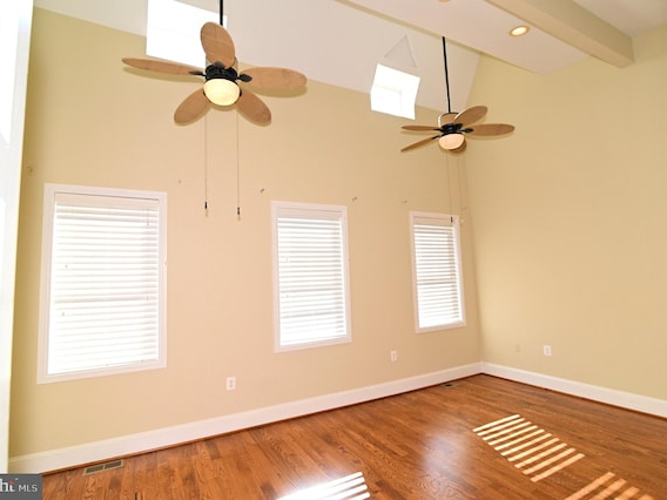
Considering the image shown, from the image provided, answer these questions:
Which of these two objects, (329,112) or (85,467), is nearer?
(85,467)

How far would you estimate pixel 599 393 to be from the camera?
3.87 meters

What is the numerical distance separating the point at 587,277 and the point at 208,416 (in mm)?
4385

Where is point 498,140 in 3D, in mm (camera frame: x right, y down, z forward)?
(2339, -1556, 4917)

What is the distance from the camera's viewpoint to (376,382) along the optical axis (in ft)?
14.1

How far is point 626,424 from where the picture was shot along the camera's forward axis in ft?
10.8

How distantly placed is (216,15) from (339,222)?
2505mm

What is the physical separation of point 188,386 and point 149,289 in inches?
38.9

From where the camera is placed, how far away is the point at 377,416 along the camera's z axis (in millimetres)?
3749

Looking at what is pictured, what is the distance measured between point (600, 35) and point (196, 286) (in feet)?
15.2

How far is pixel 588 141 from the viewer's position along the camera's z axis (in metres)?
3.98

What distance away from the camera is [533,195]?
14.9 feet

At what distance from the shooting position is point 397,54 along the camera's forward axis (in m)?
4.46

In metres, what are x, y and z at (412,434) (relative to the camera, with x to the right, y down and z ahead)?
(0.75, 1.74, 3.27)

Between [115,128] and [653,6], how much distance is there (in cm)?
518

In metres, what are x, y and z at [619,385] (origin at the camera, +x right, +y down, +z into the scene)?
(3.08, 1.46, 3.72)

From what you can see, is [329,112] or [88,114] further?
[329,112]

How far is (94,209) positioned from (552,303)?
5.12 meters

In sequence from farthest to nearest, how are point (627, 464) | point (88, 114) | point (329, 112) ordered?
point (329, 112), point (88, 114), point (627, 464)

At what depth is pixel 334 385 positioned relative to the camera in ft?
13.2

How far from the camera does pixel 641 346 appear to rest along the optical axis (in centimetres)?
357

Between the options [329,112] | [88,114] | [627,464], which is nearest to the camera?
[627,464]

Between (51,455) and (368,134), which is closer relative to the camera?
(51,455)
